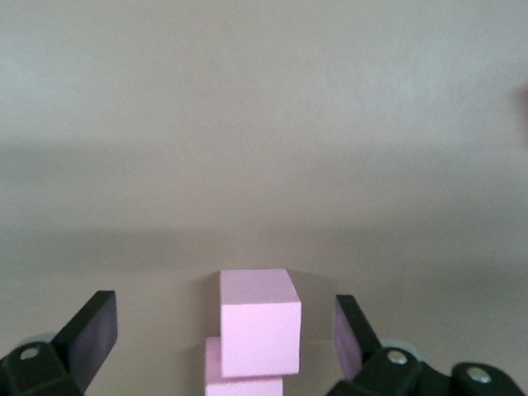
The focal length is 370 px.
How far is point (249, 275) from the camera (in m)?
0.31
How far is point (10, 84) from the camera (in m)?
0.29
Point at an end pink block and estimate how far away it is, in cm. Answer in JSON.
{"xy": [260, 322], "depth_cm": 25.8}
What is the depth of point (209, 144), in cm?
30.6
